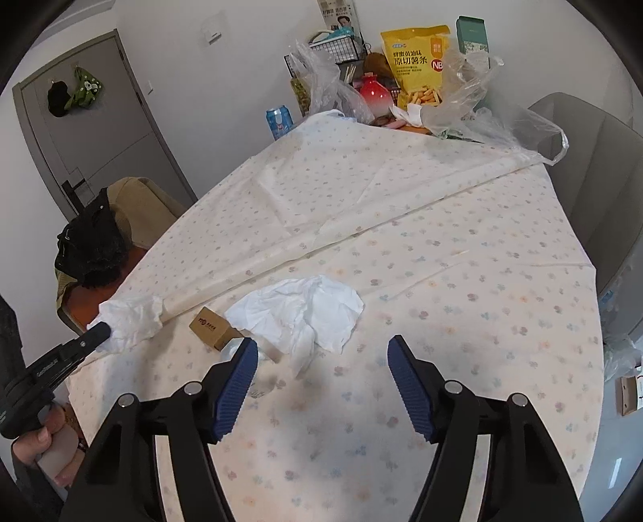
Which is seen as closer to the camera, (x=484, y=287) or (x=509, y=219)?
(x=484, y=287)

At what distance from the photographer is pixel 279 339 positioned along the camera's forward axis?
193mm

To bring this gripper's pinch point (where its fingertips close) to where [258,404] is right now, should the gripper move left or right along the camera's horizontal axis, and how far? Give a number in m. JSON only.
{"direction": "left", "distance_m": 0.050}

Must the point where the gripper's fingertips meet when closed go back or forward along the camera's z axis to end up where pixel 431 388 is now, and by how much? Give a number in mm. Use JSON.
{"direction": "back", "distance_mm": 55}

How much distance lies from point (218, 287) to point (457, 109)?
376mm

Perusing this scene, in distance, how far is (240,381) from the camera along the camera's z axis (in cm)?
9.0

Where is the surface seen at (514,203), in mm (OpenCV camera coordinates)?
(251, -94, 238)

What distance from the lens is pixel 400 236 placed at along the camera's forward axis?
25.1 centimetres

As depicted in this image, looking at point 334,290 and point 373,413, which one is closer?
point 373,413

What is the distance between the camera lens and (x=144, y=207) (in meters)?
0.52

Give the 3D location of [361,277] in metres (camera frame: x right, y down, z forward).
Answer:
(0.037, 0.002, 0.227)

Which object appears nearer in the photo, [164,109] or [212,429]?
[212,429]

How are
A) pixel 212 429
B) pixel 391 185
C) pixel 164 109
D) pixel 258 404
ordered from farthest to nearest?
pixel 164 109 > pixel 391 185 > pixel 258 404 > pixel 212 429

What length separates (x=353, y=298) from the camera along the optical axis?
0.20 metres

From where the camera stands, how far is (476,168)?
0.28 m

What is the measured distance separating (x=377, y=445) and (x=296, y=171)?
0.44 m

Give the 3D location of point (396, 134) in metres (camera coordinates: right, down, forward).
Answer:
(0.141, -0.266, 0.396)

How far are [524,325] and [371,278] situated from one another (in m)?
0.15

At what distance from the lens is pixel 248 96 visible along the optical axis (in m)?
0.91

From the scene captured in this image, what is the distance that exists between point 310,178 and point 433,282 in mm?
287

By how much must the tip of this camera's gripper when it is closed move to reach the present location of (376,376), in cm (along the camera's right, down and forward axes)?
(3.8, 3.6, 3.4)

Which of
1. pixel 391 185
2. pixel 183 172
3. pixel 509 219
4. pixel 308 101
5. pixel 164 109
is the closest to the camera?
pixel 509 219

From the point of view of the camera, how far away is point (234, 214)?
39.2 cm

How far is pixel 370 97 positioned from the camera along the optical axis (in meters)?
0.53

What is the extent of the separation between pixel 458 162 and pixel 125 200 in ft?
2.59

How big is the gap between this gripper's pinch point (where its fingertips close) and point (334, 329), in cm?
6.4
